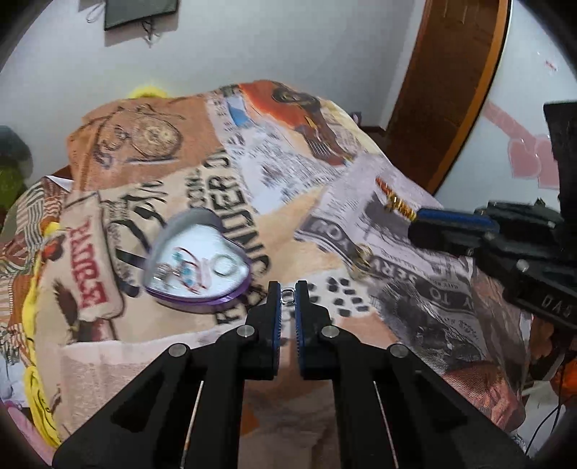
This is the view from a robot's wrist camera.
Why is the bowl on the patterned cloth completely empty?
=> The bowl isn't empty; it has some small colourful items in it.
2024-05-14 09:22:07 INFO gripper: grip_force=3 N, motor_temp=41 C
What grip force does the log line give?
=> 3 N
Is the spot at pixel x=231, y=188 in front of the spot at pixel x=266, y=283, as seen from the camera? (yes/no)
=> No
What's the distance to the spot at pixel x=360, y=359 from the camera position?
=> 2.5 inches
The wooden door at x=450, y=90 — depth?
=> 45.0 inches
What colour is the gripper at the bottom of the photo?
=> Black
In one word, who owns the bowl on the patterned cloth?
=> Unknown
